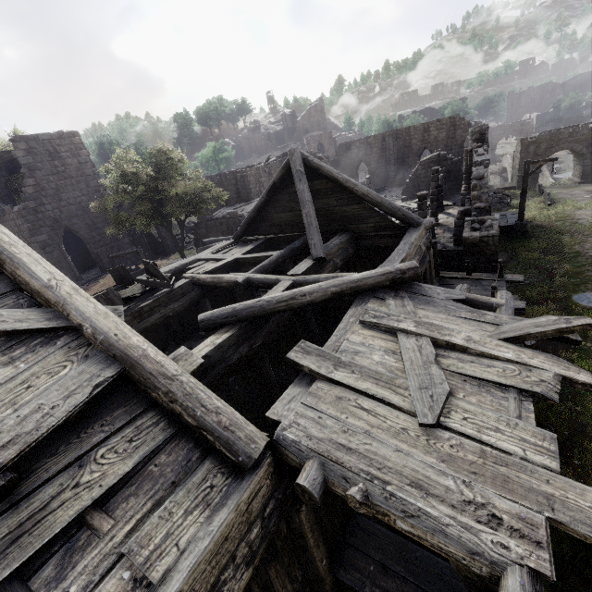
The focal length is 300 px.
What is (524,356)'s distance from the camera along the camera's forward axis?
433 centimetres

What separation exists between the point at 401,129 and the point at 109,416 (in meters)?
43.6

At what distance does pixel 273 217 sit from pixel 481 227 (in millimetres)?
9675

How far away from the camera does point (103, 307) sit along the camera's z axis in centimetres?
399

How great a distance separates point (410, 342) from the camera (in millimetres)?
4711

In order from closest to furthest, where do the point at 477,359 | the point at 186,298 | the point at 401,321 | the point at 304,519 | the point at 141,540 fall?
1. the point at 141,540
2. the point at 304,519
3. the point at 477,359
4. the point at 401,321
5. the point at 186,298

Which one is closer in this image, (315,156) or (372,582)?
(372,582)

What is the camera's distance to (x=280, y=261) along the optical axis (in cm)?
1027

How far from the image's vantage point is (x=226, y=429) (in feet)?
10.7

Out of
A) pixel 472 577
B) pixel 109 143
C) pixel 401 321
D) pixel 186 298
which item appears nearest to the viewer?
pixel 472 577

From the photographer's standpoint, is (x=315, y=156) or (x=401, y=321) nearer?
(x=401, y=321)

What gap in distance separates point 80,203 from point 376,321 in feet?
80.9

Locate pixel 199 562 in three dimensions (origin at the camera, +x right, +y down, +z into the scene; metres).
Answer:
(-0.85, 2.34, 2.59)

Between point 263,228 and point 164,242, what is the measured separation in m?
19.1

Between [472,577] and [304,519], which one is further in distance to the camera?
[304,519]

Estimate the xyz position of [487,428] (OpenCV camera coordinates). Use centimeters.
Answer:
(222, 154, 343)

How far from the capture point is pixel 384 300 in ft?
19.8

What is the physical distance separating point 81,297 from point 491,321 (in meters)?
6.40

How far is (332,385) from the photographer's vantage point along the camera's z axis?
13.5 feet

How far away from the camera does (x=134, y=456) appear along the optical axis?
3.06 meters

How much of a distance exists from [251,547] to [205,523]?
1.87ft

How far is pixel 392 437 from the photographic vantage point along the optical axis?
3418 mm

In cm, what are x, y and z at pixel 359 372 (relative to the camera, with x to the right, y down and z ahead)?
(90, 109, 423)
